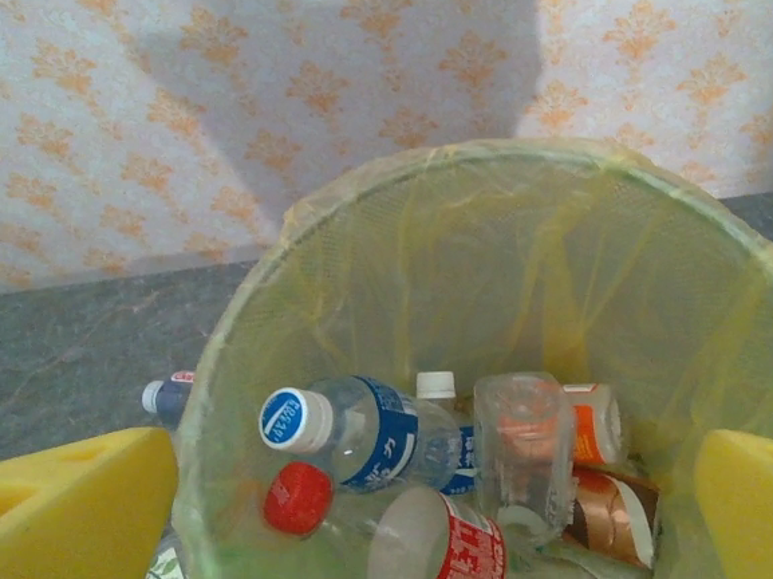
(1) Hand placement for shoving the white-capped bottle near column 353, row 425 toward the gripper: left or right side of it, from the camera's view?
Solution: left
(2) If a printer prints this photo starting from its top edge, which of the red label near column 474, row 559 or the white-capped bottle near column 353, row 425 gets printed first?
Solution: the white-capped bottle
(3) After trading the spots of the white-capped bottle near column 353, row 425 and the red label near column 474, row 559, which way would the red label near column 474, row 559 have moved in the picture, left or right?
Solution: left
